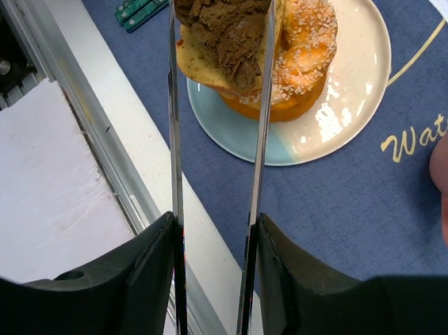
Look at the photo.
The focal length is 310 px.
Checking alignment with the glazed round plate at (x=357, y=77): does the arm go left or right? Right
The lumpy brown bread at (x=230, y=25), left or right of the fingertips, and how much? Right 0.6 centimetres
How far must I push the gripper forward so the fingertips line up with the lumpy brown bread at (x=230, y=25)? 12.3 centimetres
